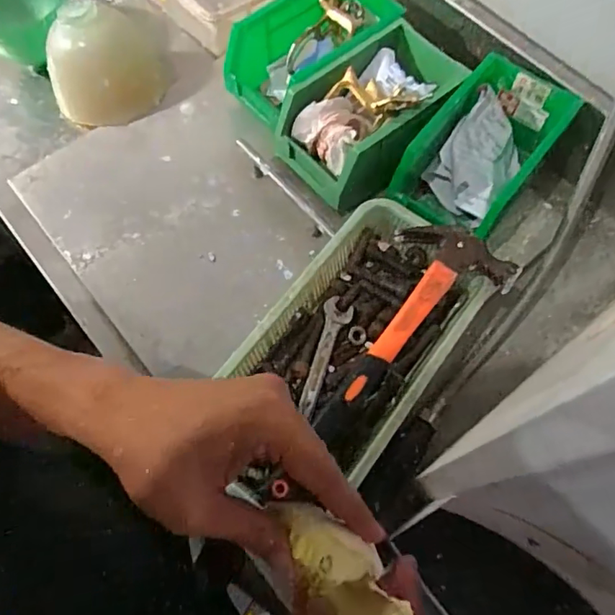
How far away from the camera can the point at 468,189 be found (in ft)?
1.65

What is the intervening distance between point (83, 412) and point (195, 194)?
32.6 centimetres

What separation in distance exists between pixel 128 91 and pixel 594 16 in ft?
1.48

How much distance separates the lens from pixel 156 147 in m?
0.56

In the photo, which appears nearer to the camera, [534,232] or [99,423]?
[99,423]

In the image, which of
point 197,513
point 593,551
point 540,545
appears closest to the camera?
point 197,513

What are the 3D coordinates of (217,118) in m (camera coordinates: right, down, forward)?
(-0.099, -0.208, 0.577)

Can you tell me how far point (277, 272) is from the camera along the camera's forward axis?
50.8 cm

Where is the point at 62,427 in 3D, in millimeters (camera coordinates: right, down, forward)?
(-124, 61, 266)

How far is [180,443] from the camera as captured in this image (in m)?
0.25

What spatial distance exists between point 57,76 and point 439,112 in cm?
41.0

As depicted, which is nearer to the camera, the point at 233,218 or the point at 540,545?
the point at 540,545

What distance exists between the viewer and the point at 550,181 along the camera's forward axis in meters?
0.57

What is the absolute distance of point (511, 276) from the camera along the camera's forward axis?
0.43 metres

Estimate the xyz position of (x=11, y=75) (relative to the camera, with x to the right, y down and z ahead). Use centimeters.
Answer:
(-35.5, -27.9, 63.1)

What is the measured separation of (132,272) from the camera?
51.4 cm

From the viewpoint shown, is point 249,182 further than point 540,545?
Yes

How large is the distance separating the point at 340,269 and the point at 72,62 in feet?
1.20

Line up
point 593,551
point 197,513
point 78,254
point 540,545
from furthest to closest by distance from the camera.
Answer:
1. point 78,254
2. point 540,545
3. point 593,551
4. point 197,513

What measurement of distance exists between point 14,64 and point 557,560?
2.441 ft

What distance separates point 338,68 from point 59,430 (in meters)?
0.40

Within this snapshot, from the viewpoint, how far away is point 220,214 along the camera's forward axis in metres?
0.53

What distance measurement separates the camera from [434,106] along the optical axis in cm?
47.3
